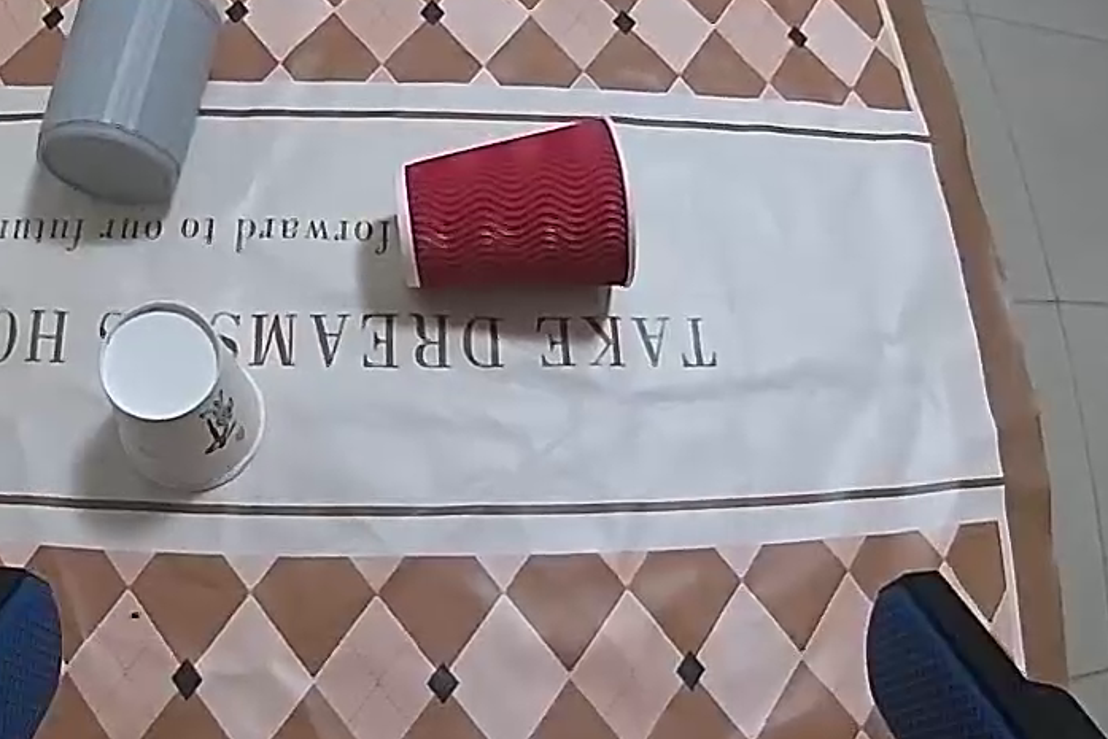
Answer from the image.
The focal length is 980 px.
- Which way, leftward or rightward in the camera's view, must the grey mug be slid to knock into the red paper cup at pixel (515, 213)?
- rightward
- When the wrist drifts left in the image from above the grey mug, is it going away from or toward the red paper cup at pixel (515, 213)?
- away from
- Reading the image line by line, starting at the top like a page of text, which of the red paper cup at pixel (515, 213) or the grey mug comes earlier?
- the grey mug
